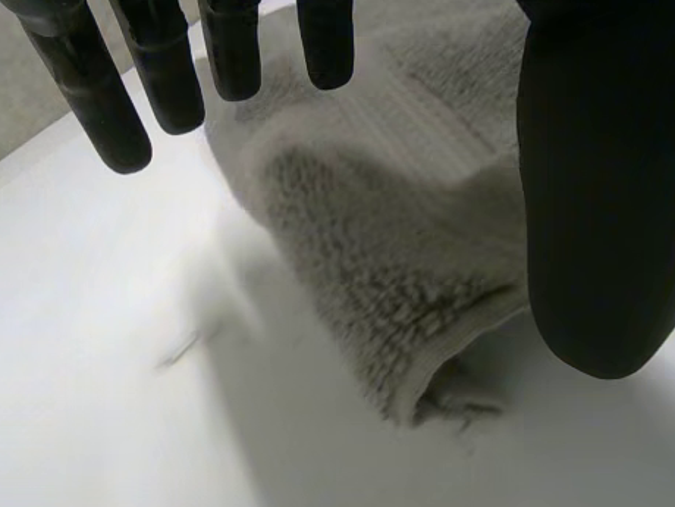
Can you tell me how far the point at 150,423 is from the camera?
229 mm

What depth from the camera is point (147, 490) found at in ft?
0.685

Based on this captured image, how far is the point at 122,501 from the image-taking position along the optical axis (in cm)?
21.0

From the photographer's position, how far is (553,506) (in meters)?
0.156

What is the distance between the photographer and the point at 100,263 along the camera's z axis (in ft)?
1.052

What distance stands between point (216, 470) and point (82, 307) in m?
0.140

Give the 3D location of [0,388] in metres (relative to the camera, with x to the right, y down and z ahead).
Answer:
(-0.169, 0.068, 0.286)

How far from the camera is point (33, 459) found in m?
0.242

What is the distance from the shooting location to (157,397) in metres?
0.238

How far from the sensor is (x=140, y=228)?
1.090 feet

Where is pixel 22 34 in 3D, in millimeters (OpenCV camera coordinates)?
(-343, -238, 627)

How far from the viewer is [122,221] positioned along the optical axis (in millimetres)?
345

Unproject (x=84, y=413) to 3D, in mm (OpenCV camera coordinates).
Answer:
(-110, 70, 249)
